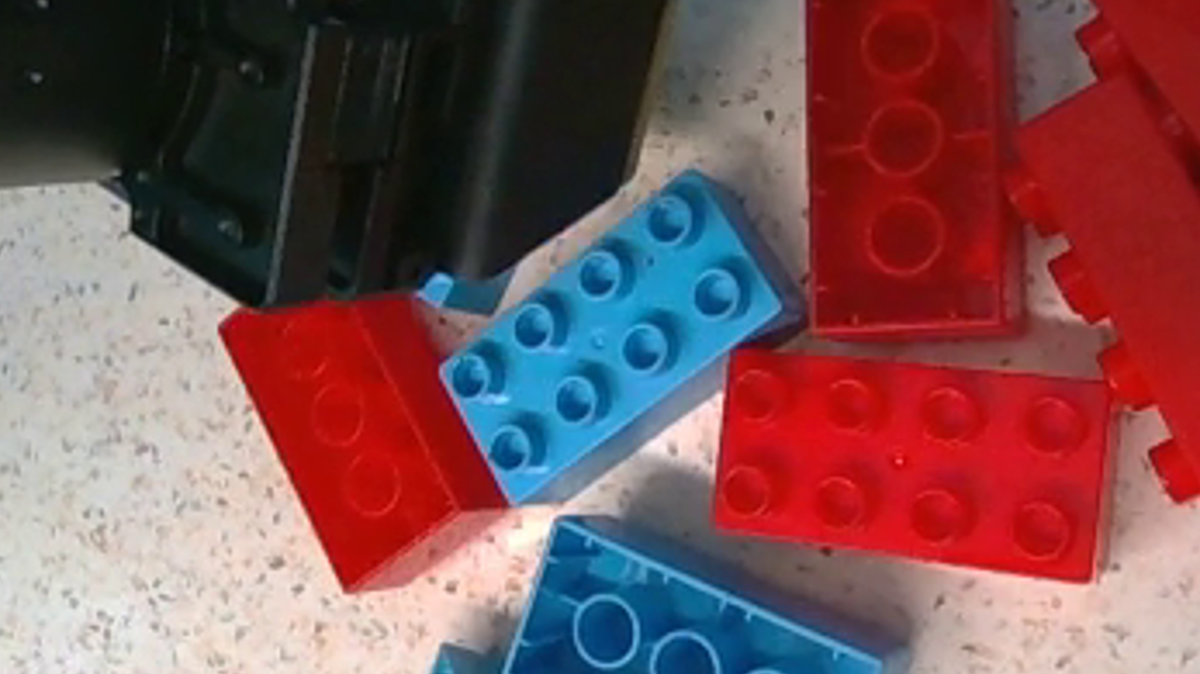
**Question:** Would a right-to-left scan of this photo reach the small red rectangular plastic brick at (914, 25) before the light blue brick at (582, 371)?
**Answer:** yes

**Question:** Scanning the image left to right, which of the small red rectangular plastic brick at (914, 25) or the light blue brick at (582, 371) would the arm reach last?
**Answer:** the small red rectangular plastic brick

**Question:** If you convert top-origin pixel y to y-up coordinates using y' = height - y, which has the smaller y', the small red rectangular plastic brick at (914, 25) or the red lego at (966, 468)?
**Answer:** the red lego

